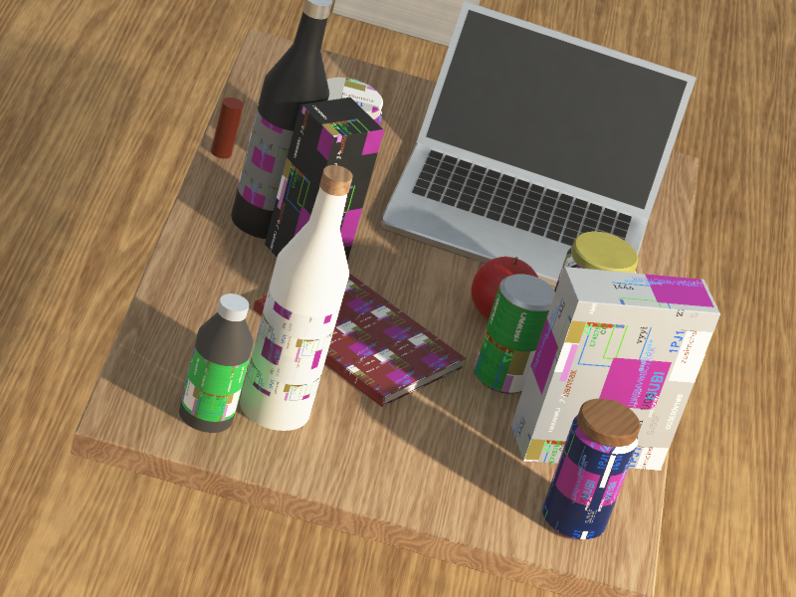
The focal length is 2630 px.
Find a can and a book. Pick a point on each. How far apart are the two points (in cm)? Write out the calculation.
Can: at (513, 332), depth ≈ 286.0 cm
Book: at (383, 346), depth ≈ 290.3 cm
Gap across the image ≈ 14.3 cm
Depth gap = 290.3 - 286.0 = 4.3 cm
Total distance = sqrt(gap across the image^2 + depth gap^2) = sqrt(14.3^2 + 4.3^2) = 14.9 cm
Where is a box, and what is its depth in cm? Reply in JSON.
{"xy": [316, 149], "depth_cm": 291.9}
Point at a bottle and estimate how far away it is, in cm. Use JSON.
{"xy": [280, 119], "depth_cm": 295.7}
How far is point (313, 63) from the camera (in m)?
2.938
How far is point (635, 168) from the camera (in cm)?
326.8
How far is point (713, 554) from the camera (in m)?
3.997
